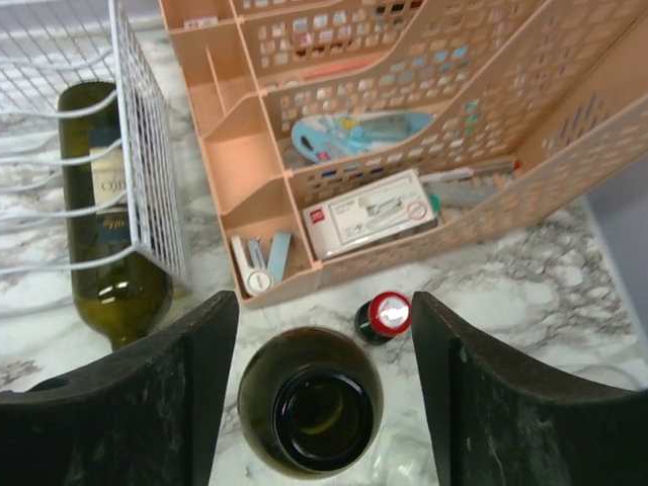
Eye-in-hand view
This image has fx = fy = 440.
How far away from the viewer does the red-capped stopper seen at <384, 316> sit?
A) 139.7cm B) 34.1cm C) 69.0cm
B) 34.1cm
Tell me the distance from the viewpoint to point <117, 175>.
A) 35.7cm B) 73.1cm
A) 35.7cm
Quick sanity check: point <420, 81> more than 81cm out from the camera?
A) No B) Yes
A) No
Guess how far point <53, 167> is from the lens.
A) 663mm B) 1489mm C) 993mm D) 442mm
D) 442mm
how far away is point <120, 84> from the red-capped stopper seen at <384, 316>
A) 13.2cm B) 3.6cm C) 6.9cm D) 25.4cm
D) 25.4cm
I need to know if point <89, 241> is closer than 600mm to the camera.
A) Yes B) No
A) Yes
